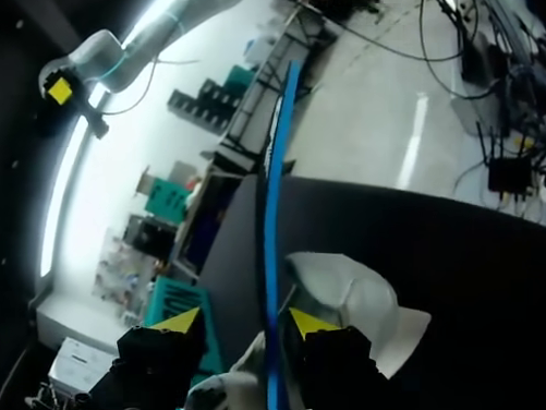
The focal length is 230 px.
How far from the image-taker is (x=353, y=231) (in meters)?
0.263

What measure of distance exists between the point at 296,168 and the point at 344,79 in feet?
3.710

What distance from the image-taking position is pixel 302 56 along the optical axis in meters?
3.126

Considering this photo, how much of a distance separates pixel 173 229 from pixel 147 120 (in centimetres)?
148.2

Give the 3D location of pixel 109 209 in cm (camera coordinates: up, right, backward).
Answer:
(-2.7, -217.6, -252.6)

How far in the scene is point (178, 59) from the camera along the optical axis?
2498 mm

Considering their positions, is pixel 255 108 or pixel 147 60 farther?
pixel 255 108

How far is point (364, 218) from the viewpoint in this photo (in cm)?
25.6

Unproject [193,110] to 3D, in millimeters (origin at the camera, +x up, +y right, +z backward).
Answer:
(1092, -873, -2357)

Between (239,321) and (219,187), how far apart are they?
7.548 feet

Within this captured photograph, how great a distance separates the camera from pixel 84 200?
2.379m

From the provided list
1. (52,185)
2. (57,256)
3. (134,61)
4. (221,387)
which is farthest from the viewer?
(57,256)

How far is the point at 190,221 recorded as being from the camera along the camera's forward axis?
234.9 centimetres

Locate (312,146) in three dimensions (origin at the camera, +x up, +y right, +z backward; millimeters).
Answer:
(570, 390, -2188)

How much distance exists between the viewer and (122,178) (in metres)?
2.538

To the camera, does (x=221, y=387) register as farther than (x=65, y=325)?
No

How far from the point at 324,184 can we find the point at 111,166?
120.79 inches

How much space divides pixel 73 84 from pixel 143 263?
3119 millimetres

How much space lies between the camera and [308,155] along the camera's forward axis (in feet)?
7.103

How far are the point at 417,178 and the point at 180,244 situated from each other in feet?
7.569

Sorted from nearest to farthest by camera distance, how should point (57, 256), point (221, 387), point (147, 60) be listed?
1. point (221, 387)
2. point (147, 60)
3. point (57, 256)

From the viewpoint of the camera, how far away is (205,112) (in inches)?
95.14

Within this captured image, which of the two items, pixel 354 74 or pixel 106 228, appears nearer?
pixel 354 74
